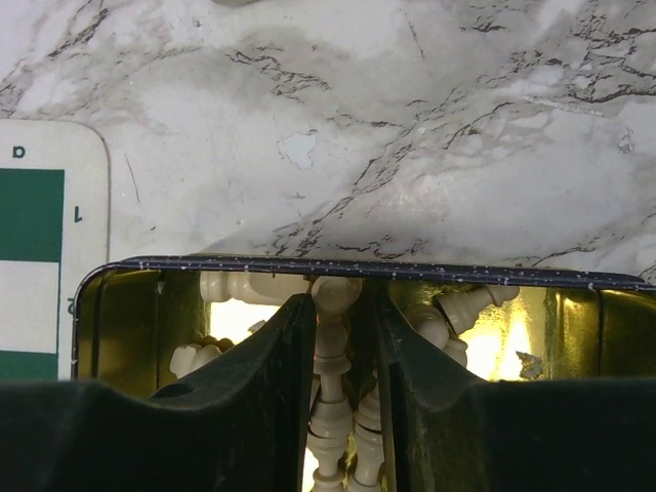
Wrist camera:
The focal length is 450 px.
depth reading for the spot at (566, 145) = 16.3 cm
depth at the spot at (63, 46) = 18.7 cm
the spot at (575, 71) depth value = 16.2 cm
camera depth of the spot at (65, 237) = 18.7 cm
